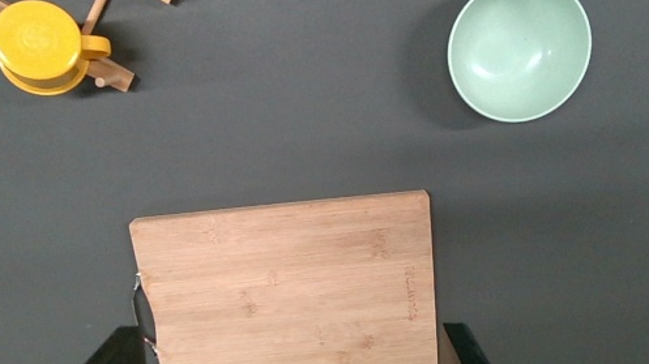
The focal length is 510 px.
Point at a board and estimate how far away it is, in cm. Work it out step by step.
Location: (300, 296)
Endpoints: (152, 312), (433, 284)
Apparent size = √((433 - 152)² + (312 - 284)²) = 282 px
Real size ≈ 32.5 cm
Depth = focal length × real size / apparent size = 510 × 32.5 / 282 = 58.8 cm
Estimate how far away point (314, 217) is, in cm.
55.4
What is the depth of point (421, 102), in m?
0.538
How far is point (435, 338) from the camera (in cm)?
59.3
